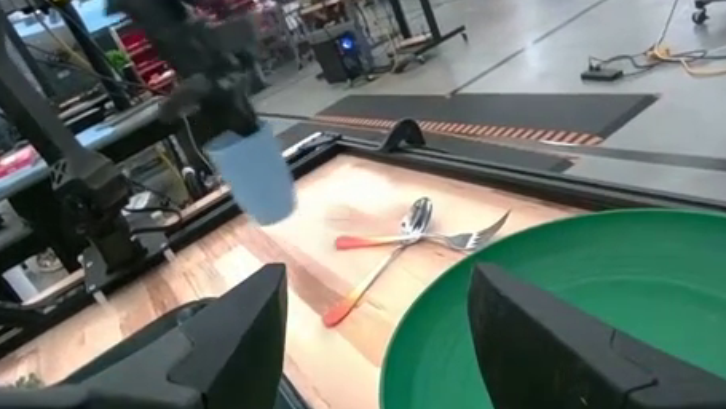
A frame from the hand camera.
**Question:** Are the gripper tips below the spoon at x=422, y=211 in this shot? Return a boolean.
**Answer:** True.

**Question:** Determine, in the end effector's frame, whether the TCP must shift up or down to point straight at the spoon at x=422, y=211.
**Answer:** In the tool frame, pointing straight at the spoon at x=422, y=211 requires the gripper to move down.

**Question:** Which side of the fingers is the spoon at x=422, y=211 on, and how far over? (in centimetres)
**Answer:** 8.1 centimetres right to line up with the spoon at x=422, y=211.

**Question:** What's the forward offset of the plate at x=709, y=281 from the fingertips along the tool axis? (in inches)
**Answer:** I'd say 7.1 inches.

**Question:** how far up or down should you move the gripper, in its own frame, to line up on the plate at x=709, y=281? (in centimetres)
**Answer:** The TCP, moving up or down in the end effector's frame to center on the plate at x=709, y=281, needs to go 10.1 centimetres down.

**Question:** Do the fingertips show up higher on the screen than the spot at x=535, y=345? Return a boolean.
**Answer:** True.

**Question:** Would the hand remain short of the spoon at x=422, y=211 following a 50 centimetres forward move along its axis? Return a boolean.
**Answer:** false

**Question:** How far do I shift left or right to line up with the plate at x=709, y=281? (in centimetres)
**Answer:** 21.7 centimetres right, more or less.

